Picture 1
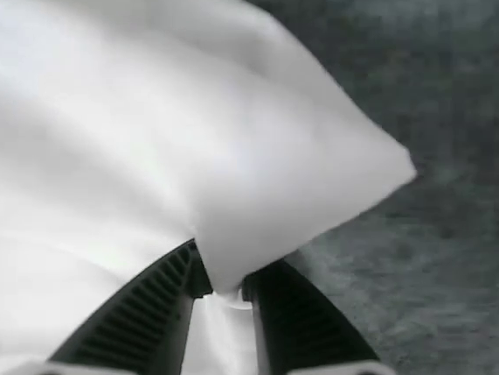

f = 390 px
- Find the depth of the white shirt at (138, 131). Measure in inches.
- 4.3 inches.
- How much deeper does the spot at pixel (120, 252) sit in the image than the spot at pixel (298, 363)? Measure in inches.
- 2.0 inches.
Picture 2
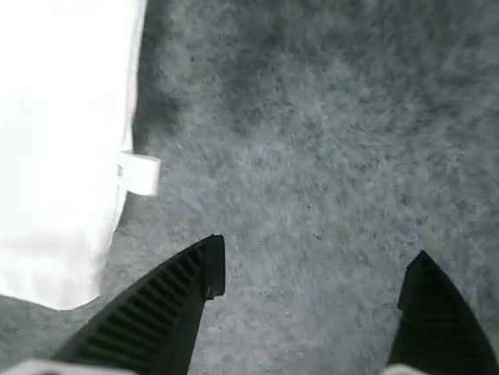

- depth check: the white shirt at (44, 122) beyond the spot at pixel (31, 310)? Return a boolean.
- False
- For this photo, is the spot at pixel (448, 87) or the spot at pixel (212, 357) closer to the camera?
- The spot at pixel (448, 87).
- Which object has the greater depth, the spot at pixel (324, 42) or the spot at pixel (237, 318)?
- The spot at pixel (237, 318).
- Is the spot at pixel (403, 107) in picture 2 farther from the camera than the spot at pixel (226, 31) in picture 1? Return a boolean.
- True
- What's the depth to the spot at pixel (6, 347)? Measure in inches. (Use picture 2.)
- 7.8 inches.
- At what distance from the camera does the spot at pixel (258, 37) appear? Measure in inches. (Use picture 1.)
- 3.7 inches.
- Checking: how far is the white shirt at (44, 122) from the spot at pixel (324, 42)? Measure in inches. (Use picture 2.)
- 4.1 inches.
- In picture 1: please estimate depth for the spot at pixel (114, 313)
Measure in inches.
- 3.6 inches.
